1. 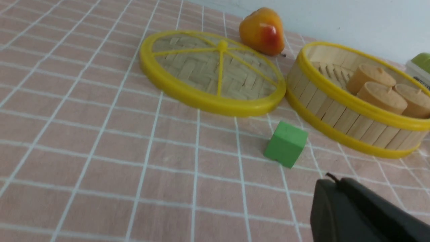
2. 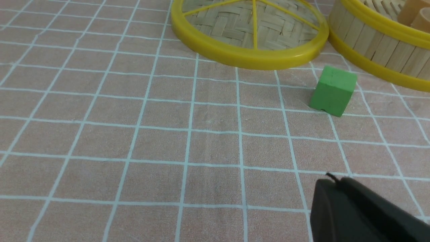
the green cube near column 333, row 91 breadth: 0.04 m
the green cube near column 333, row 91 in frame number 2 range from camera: 0.31 m
